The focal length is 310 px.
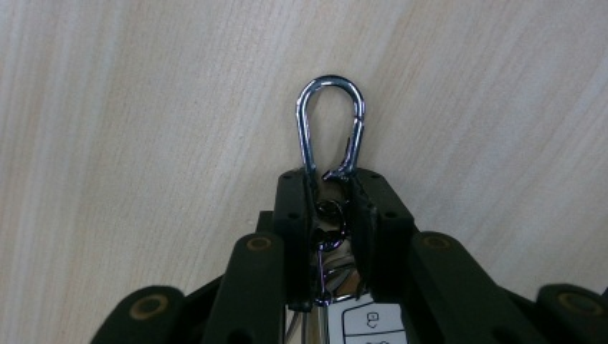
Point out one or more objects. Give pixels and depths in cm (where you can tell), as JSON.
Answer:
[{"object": "ring", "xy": [330, 215]}, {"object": "white car key fob", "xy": [369, 323], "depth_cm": 8.6}, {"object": "silver carabiner", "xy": [330, 113], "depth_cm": 10.2}]

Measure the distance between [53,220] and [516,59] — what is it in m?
0.174

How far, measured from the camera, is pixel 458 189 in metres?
0.107

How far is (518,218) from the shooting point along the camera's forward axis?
4.27 inches

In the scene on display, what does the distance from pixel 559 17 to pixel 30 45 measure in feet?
0.552

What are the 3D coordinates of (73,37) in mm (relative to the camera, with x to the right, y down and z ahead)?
(-76, -45, 102)

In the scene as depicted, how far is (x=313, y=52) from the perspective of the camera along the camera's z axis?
0.324 ft

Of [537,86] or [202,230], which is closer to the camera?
[537,86]

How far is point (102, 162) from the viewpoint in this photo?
0.113m

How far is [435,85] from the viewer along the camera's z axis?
0.099m

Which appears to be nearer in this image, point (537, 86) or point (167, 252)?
point (537, 86)

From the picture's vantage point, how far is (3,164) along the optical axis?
4.57 inches

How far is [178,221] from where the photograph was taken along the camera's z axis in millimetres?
118

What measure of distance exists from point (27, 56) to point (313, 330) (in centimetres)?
13.0

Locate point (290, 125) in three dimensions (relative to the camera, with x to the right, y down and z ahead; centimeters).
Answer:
(-0.5, -1.6, 10.5)

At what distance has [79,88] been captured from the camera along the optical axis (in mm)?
107

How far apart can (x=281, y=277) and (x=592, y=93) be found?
111mm
